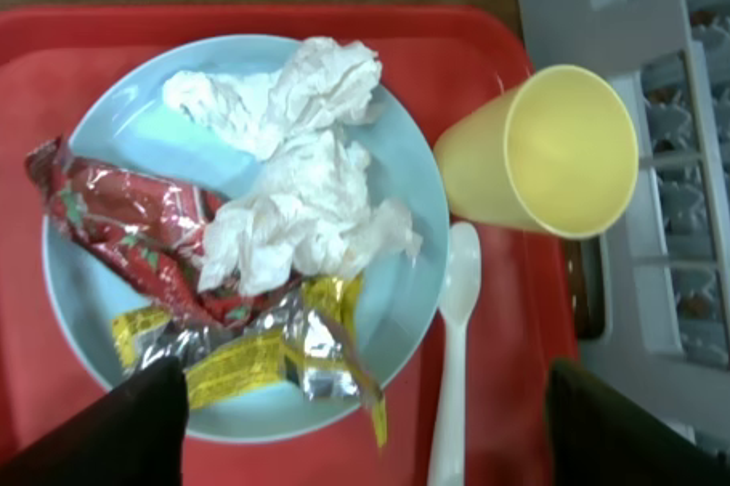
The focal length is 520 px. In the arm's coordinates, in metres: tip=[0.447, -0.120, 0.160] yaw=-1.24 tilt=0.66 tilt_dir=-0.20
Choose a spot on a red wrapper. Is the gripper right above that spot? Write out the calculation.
Red wrapper: pixel (129, 222)
Going straight down, the gripper lands at: (252, 307)
Error right in the image ≈ -0.049 m
Error up in the image ≈ 0.035 m
Image right, in the arm's axes = (cos(yaw), sin(yaw)) = (cos(-1.24), sin(-1.24)) = (0.325, -0.946)
Image up, in the arm's axes = (-sin(yaw), cos(yaw)) = (0.946, 0.325)
Move = error right × image right + error up × image up = -0.049 × (0.325, -0.946) + 0.035 × (0.946, 0.325) = (0.017, 0.058) m
Target = tip + move = (0.447, -0.120) + (0.017, 0.058) = (0.464, -0.062) m
Distance to move = √(0.017² + 0.058²) = 0.060 m
Lined up (within 0.02 m)? 0.060 ≥ 0.02, so no
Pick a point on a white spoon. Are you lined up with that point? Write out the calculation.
White spoon: pixel (456, 342)
Going straight down, the gripper lands at: (252, 307)
Error right in the image ≈ 0.113 m
Error up in the image ≈ -0.025 m
Image right, in the arm's axes = (cos(yaw), sin(yaw)) = (cos(-1.24), sin(-1.24)) = (0.325, -0.946)
Image up, in the arm's axes = (-sin(yaw), cos(yaw)) = (0.946, 0.325)
Move = error right × image right + error up × image up = 0.113 × (0.325, -0.946) + (-0.025) × (0.946, 0.325) = (0.013, -0.115) m
Target = tip + move = (0.447, -0.120) + (0.013, -0.115) = (0.460, -0.235) m
Distance to move = √(0.013² + (-0.115)²) = 0.116 m
Lined up (within 0.02 m)? 0.116 ≥ 0.02, so no
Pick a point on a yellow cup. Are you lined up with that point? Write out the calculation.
Yellow cup: pixel (546, 148)
Going straight down, the gripper lands at: (252, 307)
Error right in the image ≈ 0.146 m
Error up in the image ≈ 0.078 m
Image right, in the arm's axes = (cos(yaw), sin(yaw)) = (cos(-1.24), sin(-1.24)) = (0.325, -0.946)
Image up, in the arm's axes = (-sin(yaw), cos(yaw)) = (0.946, 0.325)
Move = error right × image right + error up × image up = 0.146 × (0.325, -0.946) + 0.078 × (0.946, 0.325) = (0.121, -0.113) m
Target = tip + move = (0.447, -0.120) + (0.121, -0.113) = (0.568, -0.233) m
Distance to move = √(0.121² + (-0.113)²) = 0.166 m
Lined up (within 0.02 m)? 0.166 ≥ 0.02, so no
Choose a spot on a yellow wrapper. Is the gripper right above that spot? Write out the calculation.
Yellow wrapper: pixel (257, 356)
Going straight down, the gripper lands at: (252, 307)
Error right in the image ≈ 0.005 m
Error up in the image ≈ -0.023 m
Image right, in the arm's axes = (cos(yaw), sin(yaw)) = (cos(-1.24), sin(-1.24)) = (0.325, -0.946)
Image up, in the arm's axes = (-sin(yaw), cos(yaw)) = (0.946, 0.325)
Move = error right × image right + error up × image up = 0.005 × (0.325, -0.946) + (-0.023) × (0.946, 0.325) = (-0.020, -0.012) m
Target = tip + move = (0.447, -0.120) + (-0.020, -0.012) = (0.427, -0.132) m
Distance to move = √((-0.020)² + (-0.012)²) = 0.023 m
Lined up (within 0.02 m)? 0.023 ≥ 0.02, so no
